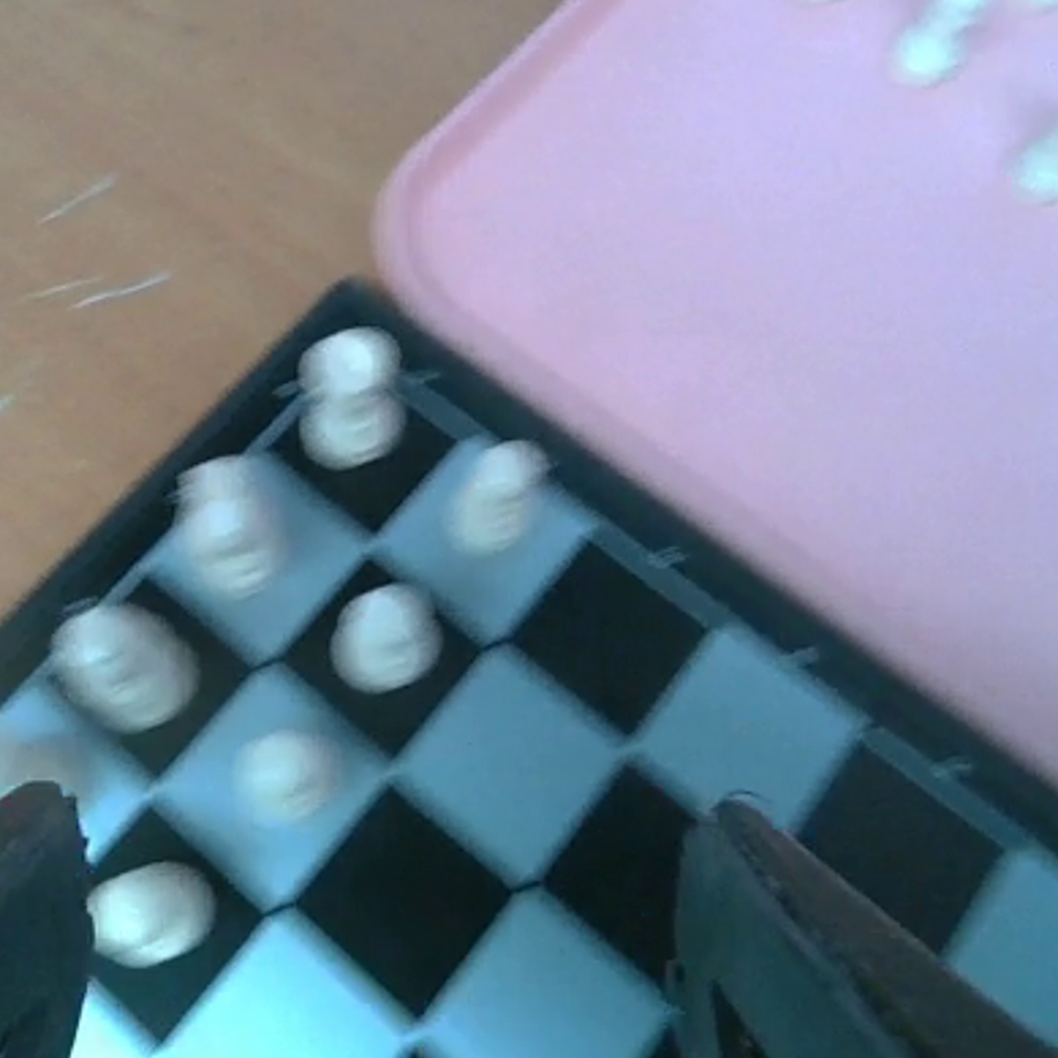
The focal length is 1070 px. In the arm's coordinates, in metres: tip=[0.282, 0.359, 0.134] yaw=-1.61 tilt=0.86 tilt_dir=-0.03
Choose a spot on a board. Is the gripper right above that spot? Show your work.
Board: pixel (439, 956)
Where the gripper would land: (404, 897)
Error right in the image ≈ 0.006 m
Error up in the image ≈ -0.010 m
Image right, in the arm's axes = (cos(yaw), sin(yaw)) = (cos(-1.61), sin(-1.61)) = (-0.039, -0.999)
Image up, in the arm's axes = (-sin(yaw), cos(yaw)) = (0.999, -0.039)
Move = error right * image right + error up * image up = 0.006 * (-0.039, -0.999) + (-0.010) * (0.999, -0.039) = (-0.010, -0.006) m
Target = tip + move = (0.282, 0.359) + (-0.010, -0.006) = (0.272, 0.353) m
Distance to move = sqrt((-0.010)^2 + (-0.006)^2) = 0.012 m
Lined up (within 0.02 m)? 0.012 < 0.02, so yes
